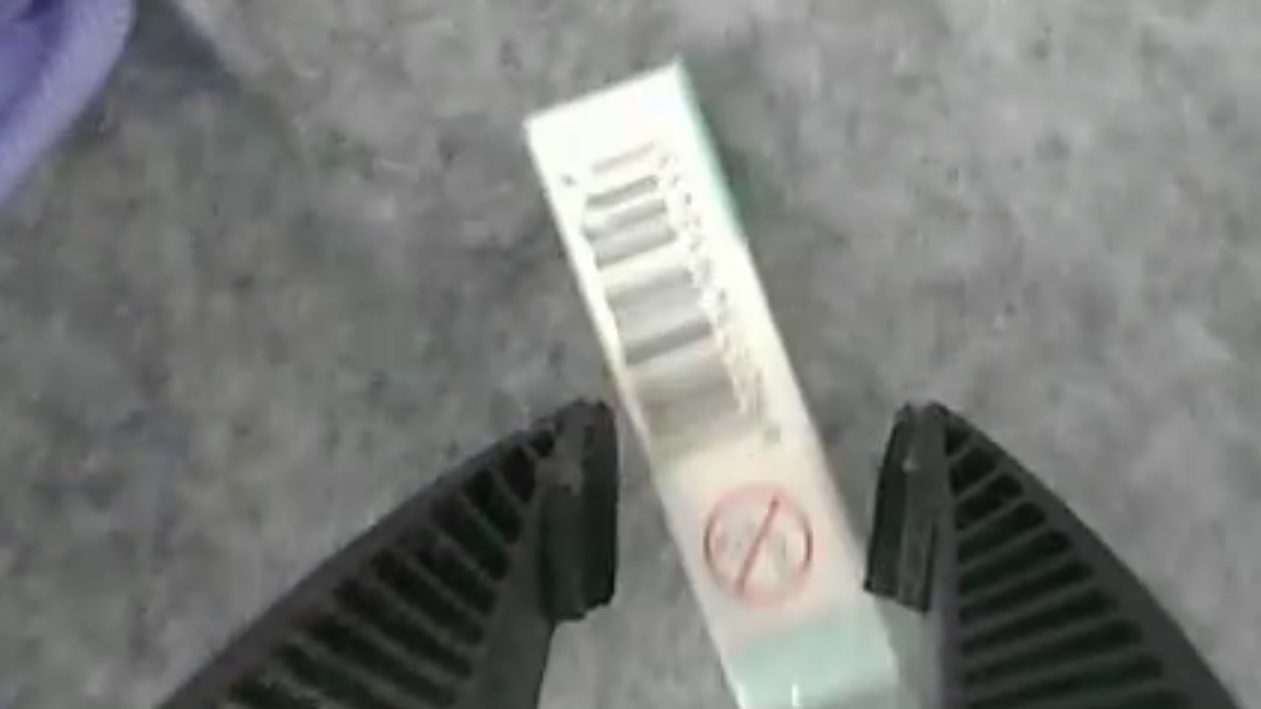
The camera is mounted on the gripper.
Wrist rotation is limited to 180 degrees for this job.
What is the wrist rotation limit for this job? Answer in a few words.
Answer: 180 degrees
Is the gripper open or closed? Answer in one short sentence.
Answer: The gripper is open.
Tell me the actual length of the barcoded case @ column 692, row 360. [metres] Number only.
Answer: 0.060
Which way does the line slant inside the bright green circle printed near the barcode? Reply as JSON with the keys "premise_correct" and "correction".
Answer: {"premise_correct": false, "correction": "The circle is red, not green; the line inside it slants from lower left to upper right."}
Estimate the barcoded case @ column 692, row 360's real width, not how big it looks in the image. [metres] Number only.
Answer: 0.016
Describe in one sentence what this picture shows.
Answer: Two black ribbed gripper fingers sit on either side of a long, narrow white and pale green box with a barcode, lying on a mottled grey surface, with part of something purple in the top left corner.
